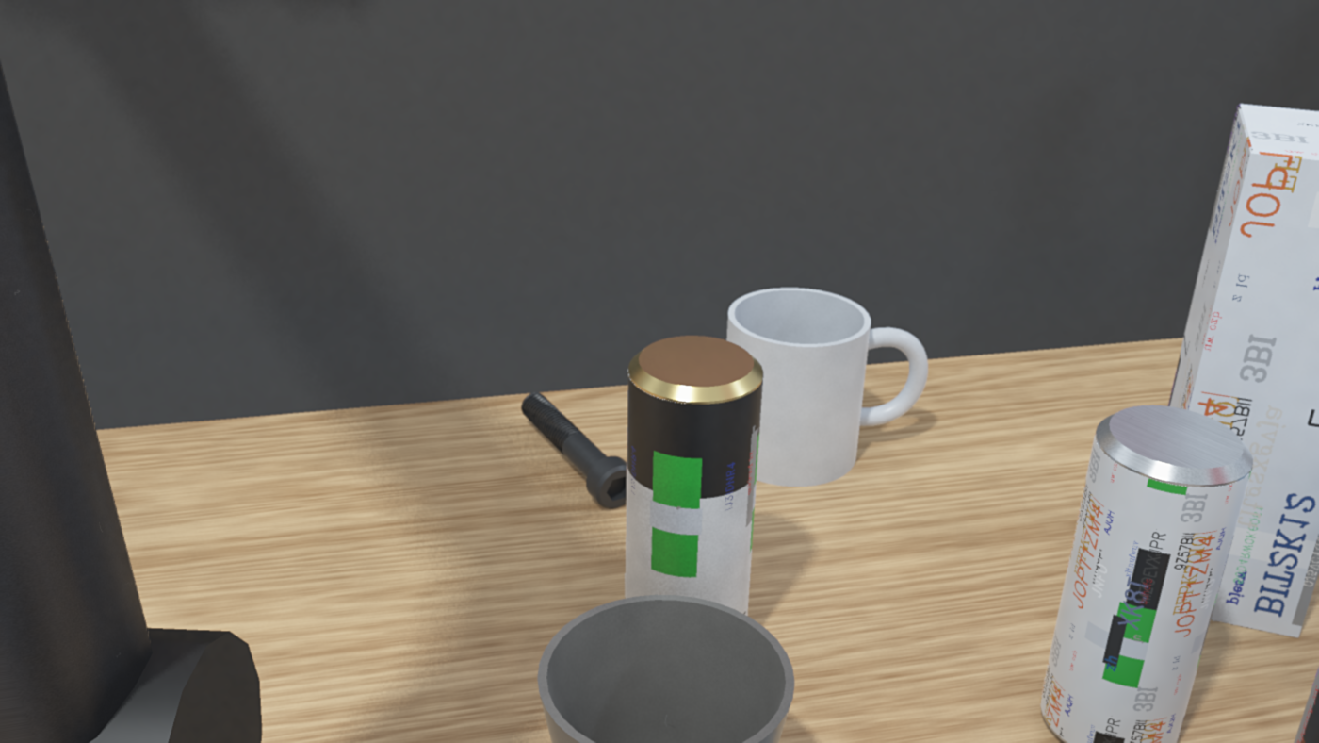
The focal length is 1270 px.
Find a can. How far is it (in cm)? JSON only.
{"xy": [1143, 574], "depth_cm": 44.8}
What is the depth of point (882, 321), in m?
0.946
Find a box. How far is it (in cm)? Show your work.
Pixel: (1263, 359)
Edge pixels: (1243, 105), (1243, 626)
Size in the image = 626 - 105 = 521 px
True size ≈ 22.9 cm
Depth = focal length × true size / size in the image = 1270 × 22.9 / 521 = 55.8 cm
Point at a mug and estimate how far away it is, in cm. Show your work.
Pixel: (816, 380)
Edge pixels: (815, 291), (851, 467)
Size in the image = √((851 - 815)² + (467 - 291)²) = 180 px
True size ≈ 9.8 cm
Depth = focal length × true size / size in the image = 1270 × 9.8 / 180 = 69.1 cm
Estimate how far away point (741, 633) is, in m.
0.446
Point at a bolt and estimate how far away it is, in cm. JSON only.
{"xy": [579, 452], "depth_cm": 65.7}
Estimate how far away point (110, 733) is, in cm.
29.3
